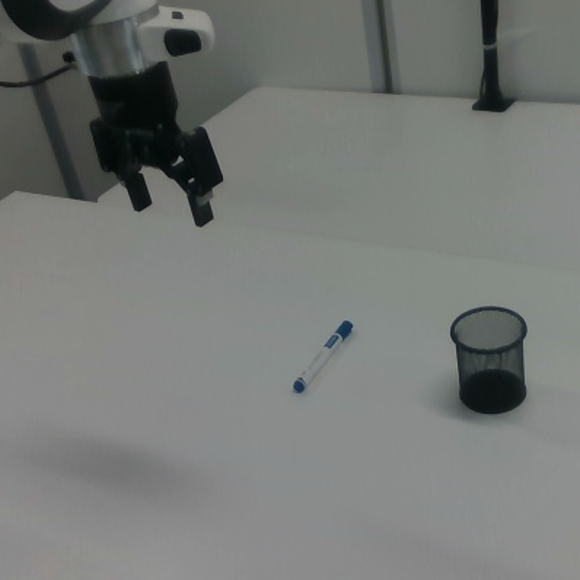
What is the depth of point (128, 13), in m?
0.785
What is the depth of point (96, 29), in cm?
78.3
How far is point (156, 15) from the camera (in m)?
0.813
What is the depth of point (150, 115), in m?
0.840
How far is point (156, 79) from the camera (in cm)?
83.1
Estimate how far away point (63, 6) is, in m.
0.703
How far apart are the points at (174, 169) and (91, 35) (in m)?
0.148
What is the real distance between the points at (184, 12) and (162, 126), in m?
0.109
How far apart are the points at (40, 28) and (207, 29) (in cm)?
16.1
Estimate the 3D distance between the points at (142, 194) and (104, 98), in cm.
14.4
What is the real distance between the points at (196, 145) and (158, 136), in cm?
4.2
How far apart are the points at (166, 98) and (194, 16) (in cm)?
8.1
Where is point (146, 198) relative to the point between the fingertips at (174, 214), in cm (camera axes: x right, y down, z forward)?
-3.5, -1.9, 2.2
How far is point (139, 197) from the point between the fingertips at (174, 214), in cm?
4.7
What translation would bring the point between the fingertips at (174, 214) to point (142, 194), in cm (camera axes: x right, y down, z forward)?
-3.8, -2.3, 1.6
